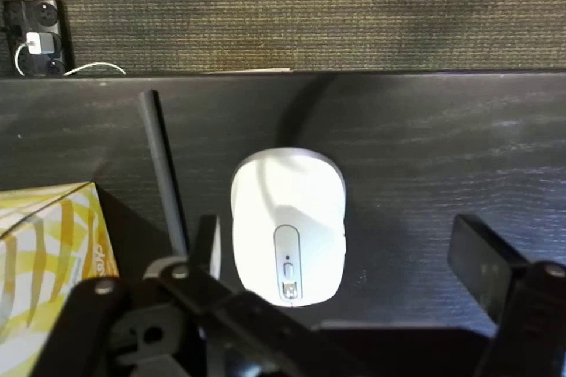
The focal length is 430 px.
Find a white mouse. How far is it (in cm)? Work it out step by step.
Pixel: (287, 184)
Endpoints: (233, 227), (343, 227)
Apparent span = 343 - 233 = 110 px
Actual span ≈ 5.6 cm
Depth = focal length · actual span / apparent span = 430 · 5.6 / 110 = 21.9 cm
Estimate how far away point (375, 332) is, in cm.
9.6
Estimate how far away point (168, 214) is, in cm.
24.7
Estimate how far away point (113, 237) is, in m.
0.262
